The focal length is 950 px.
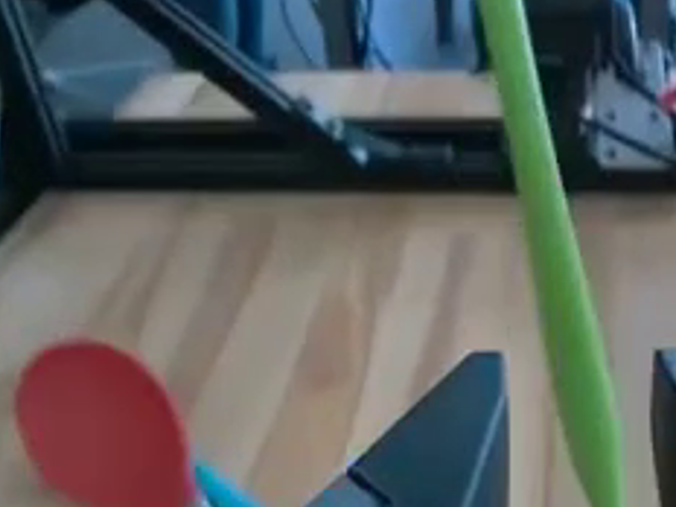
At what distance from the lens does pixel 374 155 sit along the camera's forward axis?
64.1 cm

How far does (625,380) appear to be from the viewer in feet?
1.549

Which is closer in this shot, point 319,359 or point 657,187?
point 319,359

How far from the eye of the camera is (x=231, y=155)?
68.7 cm

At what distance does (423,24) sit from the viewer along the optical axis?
9.156 feet

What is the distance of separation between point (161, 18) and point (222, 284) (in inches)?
6.64

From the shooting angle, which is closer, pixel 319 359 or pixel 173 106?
pixel 319 359

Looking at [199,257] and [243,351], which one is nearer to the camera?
[243,351]

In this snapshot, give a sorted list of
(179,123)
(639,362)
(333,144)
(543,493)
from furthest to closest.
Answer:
(179,123), (333,144), (639,362), (543,493)

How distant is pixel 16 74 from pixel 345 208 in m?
0.230

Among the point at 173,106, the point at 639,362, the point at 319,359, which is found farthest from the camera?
the point at 173,106

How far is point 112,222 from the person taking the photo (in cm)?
67.0

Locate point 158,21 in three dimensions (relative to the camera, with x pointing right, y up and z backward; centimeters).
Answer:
(-10.7, 14.4, -61.2)

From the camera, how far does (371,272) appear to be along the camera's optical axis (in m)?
0.580

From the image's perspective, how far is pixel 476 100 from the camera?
721 mm

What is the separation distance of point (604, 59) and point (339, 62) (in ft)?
3.873

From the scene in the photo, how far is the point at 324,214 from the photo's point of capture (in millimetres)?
642

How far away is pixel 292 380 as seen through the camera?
1.690 ft

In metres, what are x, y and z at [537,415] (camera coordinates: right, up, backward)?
(0.099, -0.080, -0.463)

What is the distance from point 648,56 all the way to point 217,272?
1.112 feet

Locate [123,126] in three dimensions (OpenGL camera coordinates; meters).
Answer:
(-0.153, 0.094, -0.733)

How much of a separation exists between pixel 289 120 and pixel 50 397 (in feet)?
0.808

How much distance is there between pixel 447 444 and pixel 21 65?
0.628 metres
